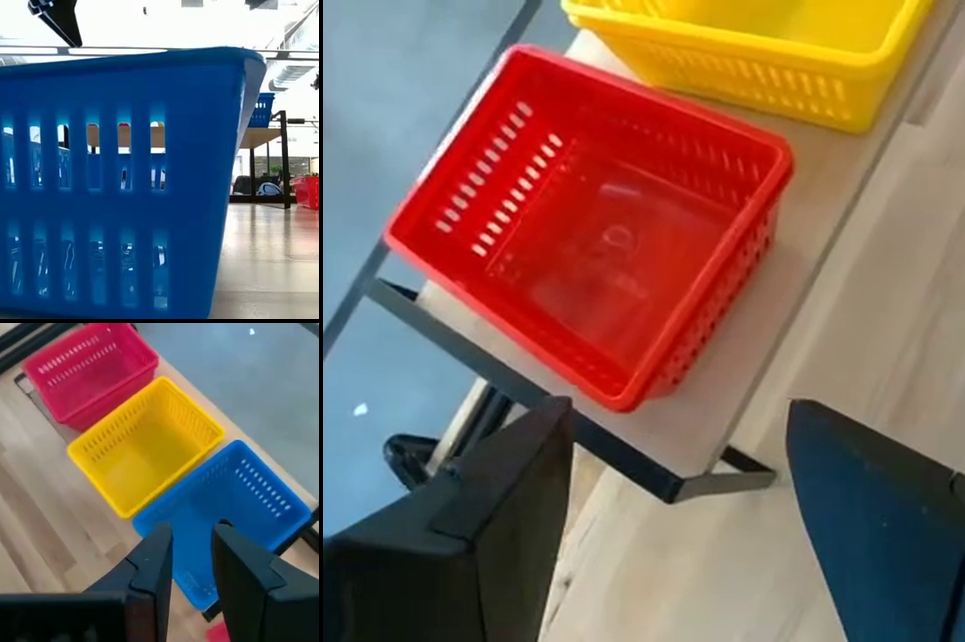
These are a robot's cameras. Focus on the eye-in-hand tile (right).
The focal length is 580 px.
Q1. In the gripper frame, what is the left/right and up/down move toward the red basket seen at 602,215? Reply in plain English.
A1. Approximately 3.0 centimeters to the left and 0.8 centimeters up.

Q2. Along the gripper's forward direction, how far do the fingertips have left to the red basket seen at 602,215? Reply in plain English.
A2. 20.3 centimeters forward.

